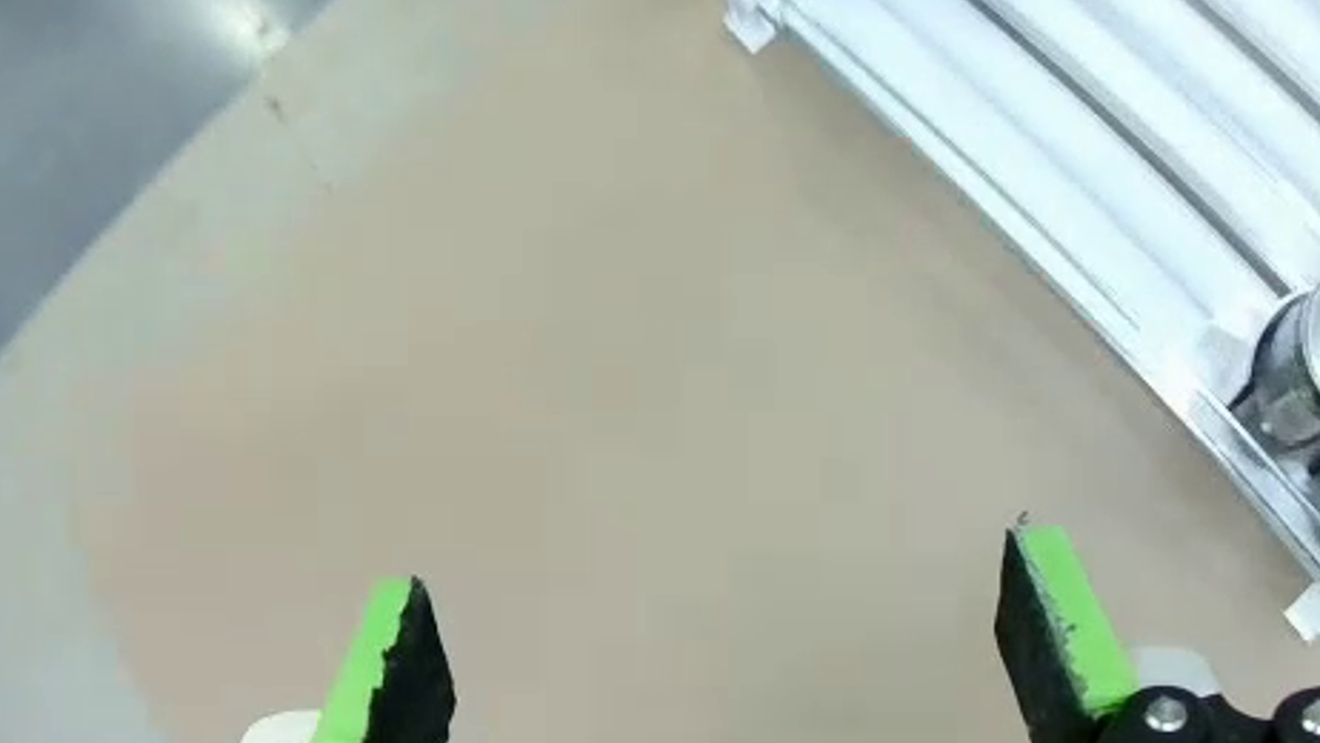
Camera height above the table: 42.8cm.
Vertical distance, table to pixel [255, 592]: 0.0cm.
